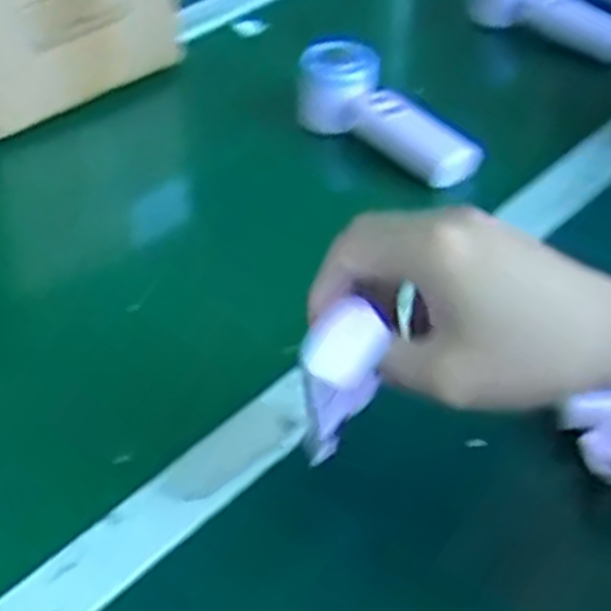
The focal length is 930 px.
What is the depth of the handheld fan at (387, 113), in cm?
72.7
